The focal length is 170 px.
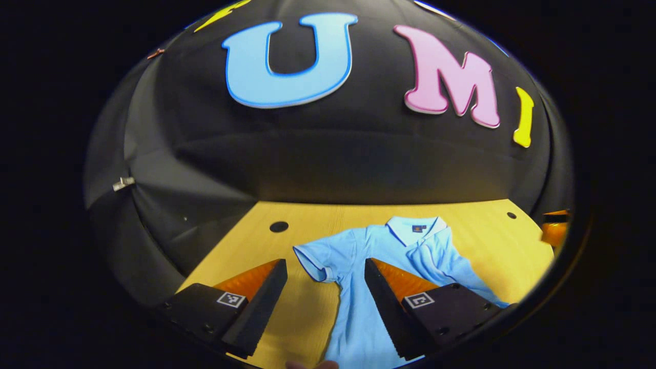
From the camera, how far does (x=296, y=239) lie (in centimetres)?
36.1

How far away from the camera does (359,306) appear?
18.8cm

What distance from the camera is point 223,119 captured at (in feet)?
1.02

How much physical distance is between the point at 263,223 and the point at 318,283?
25.1 cm

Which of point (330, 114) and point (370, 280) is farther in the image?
point (330, 114)

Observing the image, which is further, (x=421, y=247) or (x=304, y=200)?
(x=304, y=200)

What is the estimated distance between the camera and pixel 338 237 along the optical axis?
363 millimetres

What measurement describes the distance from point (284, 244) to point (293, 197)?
18.4 cm

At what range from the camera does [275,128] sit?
0.34 m

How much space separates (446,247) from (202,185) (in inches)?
28.17

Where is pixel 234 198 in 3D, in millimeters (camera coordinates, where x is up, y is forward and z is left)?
(-38, 491, 313)

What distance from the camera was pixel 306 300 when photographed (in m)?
0.21

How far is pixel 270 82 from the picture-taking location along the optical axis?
26.1 centimetres

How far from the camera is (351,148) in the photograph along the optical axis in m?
0.36

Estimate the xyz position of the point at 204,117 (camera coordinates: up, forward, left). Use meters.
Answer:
(0.209, 0.302, 0.321)

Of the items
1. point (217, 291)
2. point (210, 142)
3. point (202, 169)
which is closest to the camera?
point (217, 291)

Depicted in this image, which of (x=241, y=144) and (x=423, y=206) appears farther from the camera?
(x=423, y=206)

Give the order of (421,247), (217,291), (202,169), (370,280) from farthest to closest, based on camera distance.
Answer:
(202,169) > (421,247) > (370,280) > (217,291)

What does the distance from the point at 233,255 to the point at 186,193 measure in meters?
0.31

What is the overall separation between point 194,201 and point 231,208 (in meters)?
0.14

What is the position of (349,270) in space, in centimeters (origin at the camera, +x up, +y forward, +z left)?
(-17.5, 26.8, -4.2)

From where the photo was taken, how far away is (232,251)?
305 millimetres

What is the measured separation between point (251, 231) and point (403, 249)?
1.216 ft
